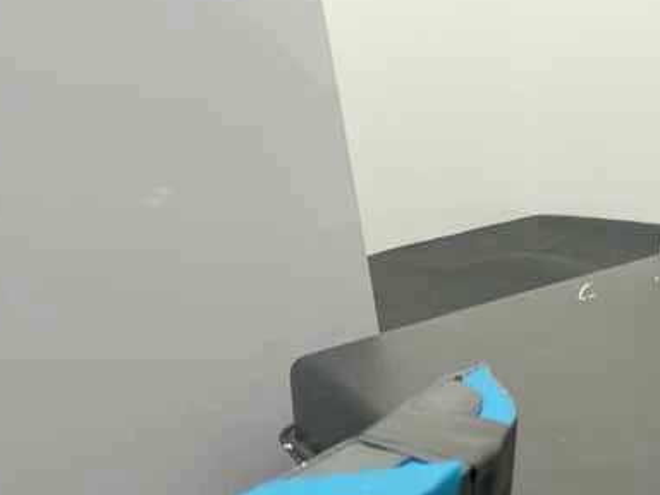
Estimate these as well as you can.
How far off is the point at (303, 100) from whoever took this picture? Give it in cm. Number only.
43.7
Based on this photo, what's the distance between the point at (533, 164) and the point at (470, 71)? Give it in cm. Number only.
20.6
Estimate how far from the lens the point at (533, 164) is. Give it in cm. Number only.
141.7
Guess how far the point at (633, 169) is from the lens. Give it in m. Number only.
1.234
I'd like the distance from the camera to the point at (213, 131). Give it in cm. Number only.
41.5
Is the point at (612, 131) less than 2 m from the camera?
yes
